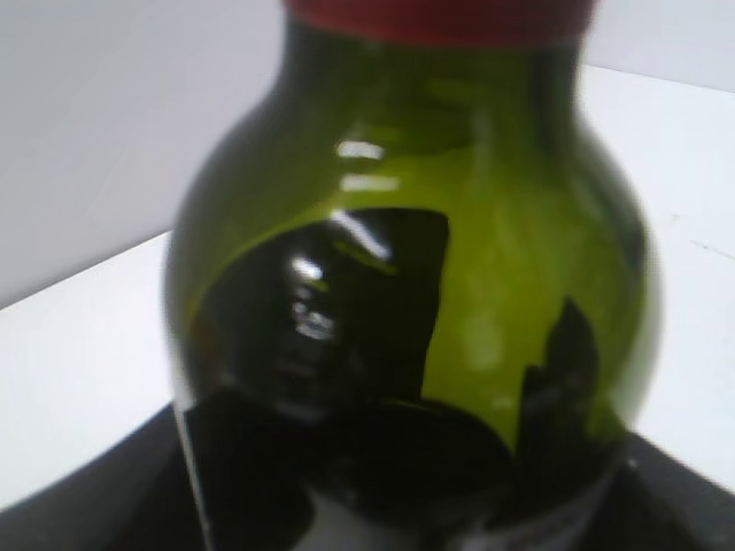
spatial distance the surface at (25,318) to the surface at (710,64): 64.7 cm
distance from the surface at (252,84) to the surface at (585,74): 43.0 cm
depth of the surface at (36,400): 22.8 cm
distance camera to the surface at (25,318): 27.1 cm
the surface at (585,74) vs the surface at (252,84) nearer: the surface at (252,84)
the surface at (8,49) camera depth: 25.4 cm
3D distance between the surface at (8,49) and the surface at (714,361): 35.3 cm
